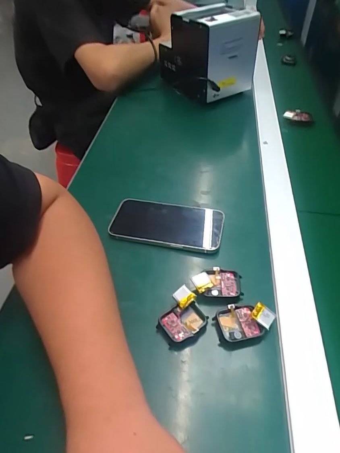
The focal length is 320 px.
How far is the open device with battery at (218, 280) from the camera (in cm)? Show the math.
Opposite edges: (190, 280), (240, 282)
Physical size across the line of sight ≈ 5.5 cm
Size in the image = √((240 - 190)² + (282 - 280)²) = 50 px
Depth = focal length · physical size / size in the image = 320 · 5.5 / 50 = 35.2 cm
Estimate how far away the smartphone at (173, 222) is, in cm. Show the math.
Opposite edges: (112, 217), (222, 233)
Physical size across the line of sight ≈ 14.6 cm
Size in the image = √((222 - 112)² + (233 - 217)²) = 111 px
Depth = focal length · physical size / size in the image = 320 · 14.6 / 111 = 42.1 cm
